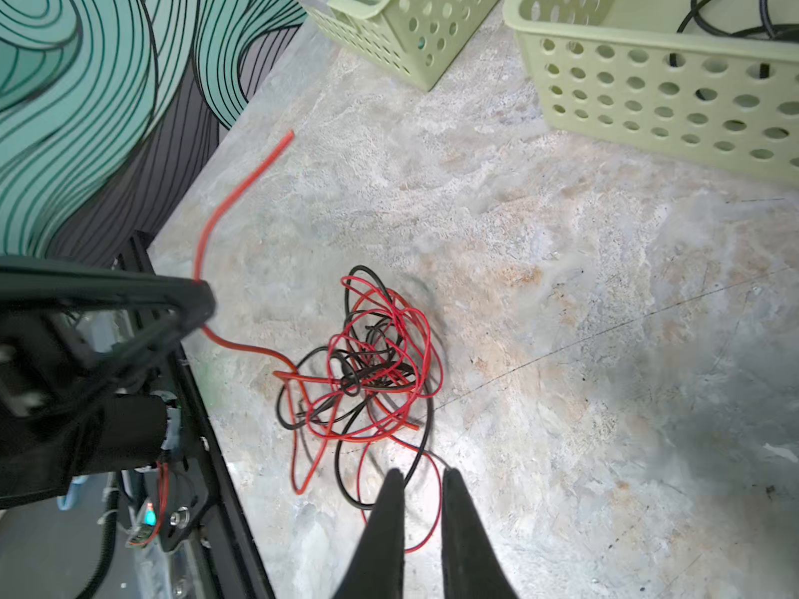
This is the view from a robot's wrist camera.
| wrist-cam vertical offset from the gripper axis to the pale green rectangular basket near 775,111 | up 9.0 cm |
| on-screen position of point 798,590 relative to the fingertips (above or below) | below |
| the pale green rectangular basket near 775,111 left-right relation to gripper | right |
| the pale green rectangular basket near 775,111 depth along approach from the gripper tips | 9.8 cm |
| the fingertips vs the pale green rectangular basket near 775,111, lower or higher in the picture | lower |
